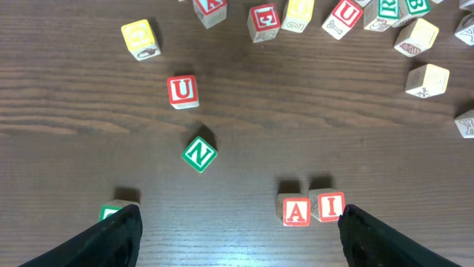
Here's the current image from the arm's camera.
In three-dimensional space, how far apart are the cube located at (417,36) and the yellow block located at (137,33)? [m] approx. 0.329 meters
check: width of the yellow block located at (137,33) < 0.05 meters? yes
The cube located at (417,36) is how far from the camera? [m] approx. 0.290 meters
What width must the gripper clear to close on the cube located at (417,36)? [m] approx. 0.039 meters
